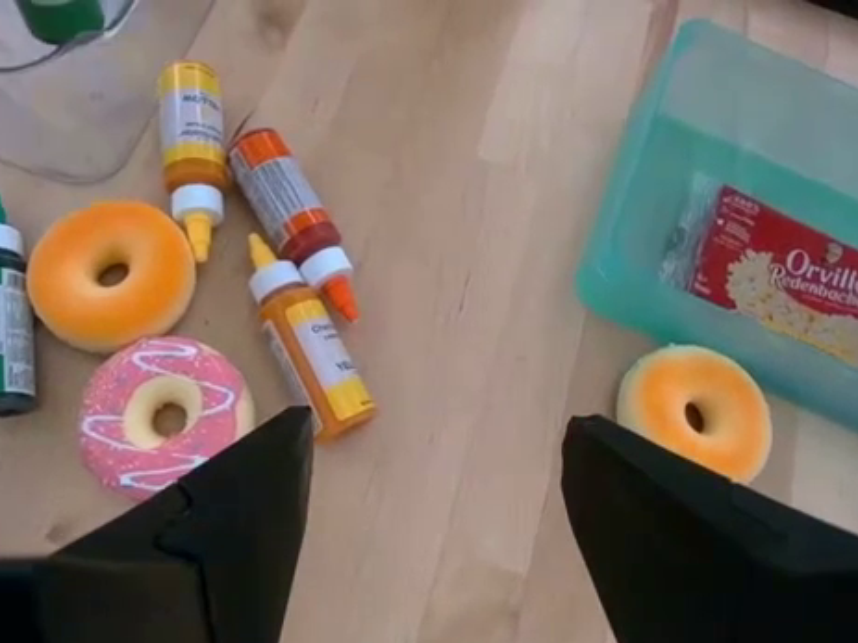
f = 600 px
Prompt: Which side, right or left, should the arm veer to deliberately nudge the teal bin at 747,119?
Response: Right

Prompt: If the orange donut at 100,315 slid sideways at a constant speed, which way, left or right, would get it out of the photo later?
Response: Right

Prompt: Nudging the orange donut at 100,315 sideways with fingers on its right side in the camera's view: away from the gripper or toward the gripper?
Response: Away from the gripper

